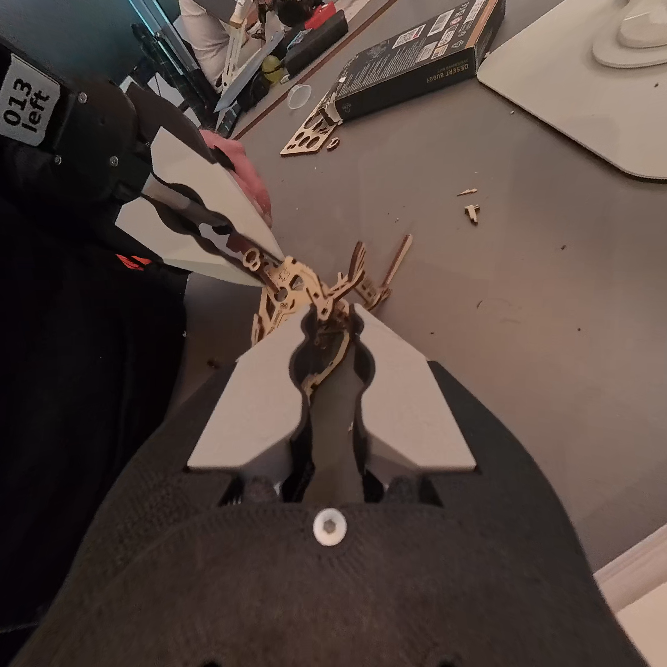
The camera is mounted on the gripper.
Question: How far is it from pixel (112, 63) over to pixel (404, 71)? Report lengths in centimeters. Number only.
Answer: 381.6

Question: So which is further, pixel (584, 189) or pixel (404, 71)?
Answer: pixel (404, 71)

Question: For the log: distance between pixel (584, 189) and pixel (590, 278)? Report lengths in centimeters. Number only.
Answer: 6.1

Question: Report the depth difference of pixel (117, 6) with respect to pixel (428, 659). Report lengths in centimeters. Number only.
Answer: 231.2

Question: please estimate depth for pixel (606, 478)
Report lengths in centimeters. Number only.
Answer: 10.5

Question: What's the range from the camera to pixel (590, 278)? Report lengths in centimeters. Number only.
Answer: 13.7

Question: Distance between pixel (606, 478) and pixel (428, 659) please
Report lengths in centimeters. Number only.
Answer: 11.3

